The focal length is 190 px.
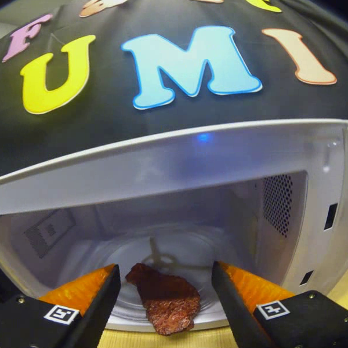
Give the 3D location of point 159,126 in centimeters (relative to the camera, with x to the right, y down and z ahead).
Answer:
(-3.6, -13.8, 46.6)

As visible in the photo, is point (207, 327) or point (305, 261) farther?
point (207, 327)

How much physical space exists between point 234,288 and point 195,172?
88mm

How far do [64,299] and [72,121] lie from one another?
523 mm

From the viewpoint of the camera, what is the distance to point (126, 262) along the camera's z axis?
23.8cm

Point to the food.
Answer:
(165,300)

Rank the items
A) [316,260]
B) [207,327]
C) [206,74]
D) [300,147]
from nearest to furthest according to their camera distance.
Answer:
[300,147] → [316,260] → [207,327] → [206,74]

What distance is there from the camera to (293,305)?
58mm

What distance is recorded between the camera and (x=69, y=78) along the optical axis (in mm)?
449

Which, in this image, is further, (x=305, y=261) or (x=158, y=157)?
(x=305, y=261)

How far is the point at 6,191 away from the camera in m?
0.090

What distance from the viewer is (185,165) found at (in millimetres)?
85

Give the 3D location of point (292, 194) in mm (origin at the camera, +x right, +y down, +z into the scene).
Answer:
(81, 13, 112)

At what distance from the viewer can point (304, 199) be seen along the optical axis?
95 millimetres

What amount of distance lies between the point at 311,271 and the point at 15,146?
2.492 ft

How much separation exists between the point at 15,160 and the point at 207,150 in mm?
657

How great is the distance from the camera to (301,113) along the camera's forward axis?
400mm

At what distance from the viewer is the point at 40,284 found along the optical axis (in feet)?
0.467
